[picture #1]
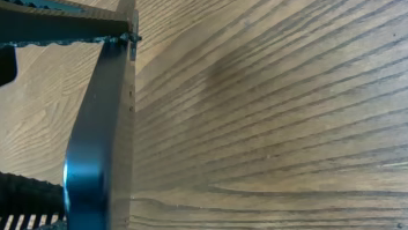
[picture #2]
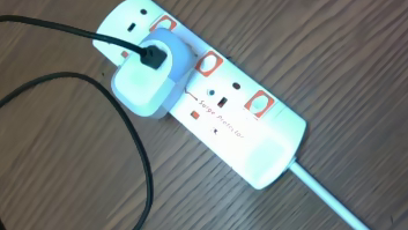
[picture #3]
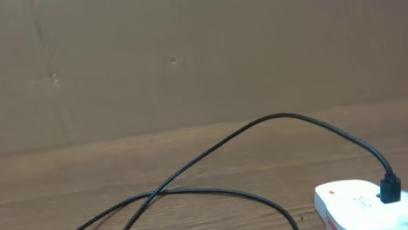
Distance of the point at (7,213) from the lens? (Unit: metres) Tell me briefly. That's 0.454 metres.
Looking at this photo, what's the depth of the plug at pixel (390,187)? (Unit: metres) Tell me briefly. It's roughly 0.302 metres from the lens.
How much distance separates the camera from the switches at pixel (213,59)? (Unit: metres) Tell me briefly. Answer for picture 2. Depth: 0.318 metres.
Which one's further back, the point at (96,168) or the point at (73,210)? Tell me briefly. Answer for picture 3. The point at (96,168), it's more distant.
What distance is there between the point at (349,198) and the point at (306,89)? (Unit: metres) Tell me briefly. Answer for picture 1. My estimate is 0.063 metres.
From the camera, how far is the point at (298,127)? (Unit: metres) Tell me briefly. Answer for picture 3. I'd estimate 0.587 metres.
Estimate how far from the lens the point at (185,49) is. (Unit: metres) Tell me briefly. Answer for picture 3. It's roughly 0.596 metres from the lens.
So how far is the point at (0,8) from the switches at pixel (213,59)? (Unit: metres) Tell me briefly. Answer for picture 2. Roughly 0.262 metres.
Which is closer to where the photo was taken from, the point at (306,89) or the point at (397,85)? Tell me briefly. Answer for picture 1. The point at (397,85), by the look of it.
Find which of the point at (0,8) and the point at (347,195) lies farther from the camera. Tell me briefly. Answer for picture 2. Probably the point at (0,8).
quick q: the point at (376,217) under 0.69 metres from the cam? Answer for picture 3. yes
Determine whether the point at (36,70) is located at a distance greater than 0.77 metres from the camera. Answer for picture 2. no
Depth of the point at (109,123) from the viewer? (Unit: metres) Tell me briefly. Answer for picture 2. About 0.359 metres from the camera.
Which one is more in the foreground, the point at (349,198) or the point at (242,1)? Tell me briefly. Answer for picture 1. I'd say the point at (349,198).
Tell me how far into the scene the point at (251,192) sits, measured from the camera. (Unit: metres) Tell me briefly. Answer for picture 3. Roughly 0.443 metres from the viewpoint.
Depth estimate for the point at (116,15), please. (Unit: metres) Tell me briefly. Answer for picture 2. Depth: 0.341 metres.
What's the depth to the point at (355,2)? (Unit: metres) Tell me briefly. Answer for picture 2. Looks like 0.320 metres.
